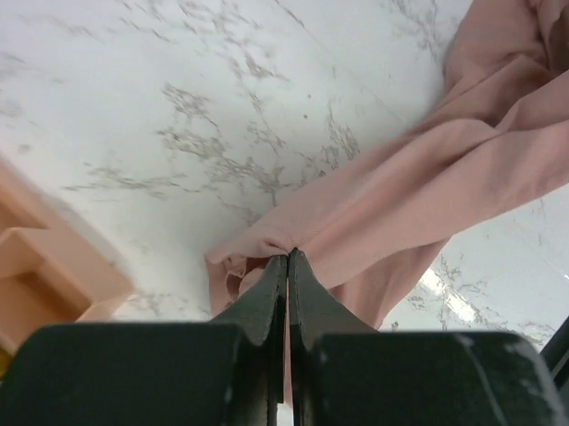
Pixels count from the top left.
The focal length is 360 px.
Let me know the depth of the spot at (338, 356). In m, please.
Close to 0.033 meters.
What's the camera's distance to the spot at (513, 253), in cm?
38.8 centimeters or so.
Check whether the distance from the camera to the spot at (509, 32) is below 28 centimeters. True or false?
false
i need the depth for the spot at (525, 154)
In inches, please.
It's roughly 11.3 inches from the lens.
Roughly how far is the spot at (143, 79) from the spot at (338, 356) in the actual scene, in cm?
About 40.2 centimeters, straight-line.
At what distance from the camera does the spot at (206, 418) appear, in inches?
It's roughly 1.2 inches from the lens.
